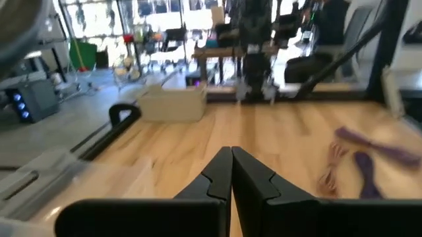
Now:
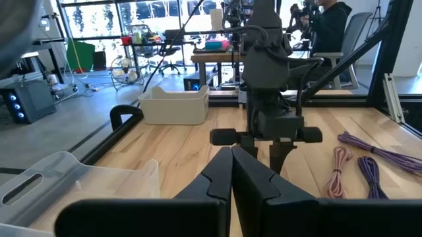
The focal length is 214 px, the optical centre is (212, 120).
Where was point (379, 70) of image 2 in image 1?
[378, 63]
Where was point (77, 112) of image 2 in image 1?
[80, 111]
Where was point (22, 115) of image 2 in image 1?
[26, 115]
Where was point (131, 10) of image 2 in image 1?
[133, 9]
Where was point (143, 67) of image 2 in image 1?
[145, 66]
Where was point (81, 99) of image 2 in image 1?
[84, 98]
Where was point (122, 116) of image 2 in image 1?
[120, 114]
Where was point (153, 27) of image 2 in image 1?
[155, 26]
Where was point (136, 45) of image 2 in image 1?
[138, 44]
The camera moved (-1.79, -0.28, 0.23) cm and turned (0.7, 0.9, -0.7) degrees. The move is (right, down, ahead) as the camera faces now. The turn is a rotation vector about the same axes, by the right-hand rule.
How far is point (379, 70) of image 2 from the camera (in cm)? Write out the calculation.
In image 1: (378, 63)
Lens distortion: small
Without the rotation = (378, 63) rotated by (-0.7, -0.9, 0.7) degrees = (373, 68)
Parallax in x = 373 - 379 = -6 px, too small to triangulate
Depth by eye ≈ 61.6 cm
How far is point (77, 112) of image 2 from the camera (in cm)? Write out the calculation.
In image 1: (80, 111)
Lens distortion: small
Without the rotation = (80, 111) rotated by (-0.7, -0.9, 0.7) degrees = (75, 112)
Parallax in x = 75 - 77 = -2 px, too small to triangulate
Depth by eye ≈ 301.4 cm
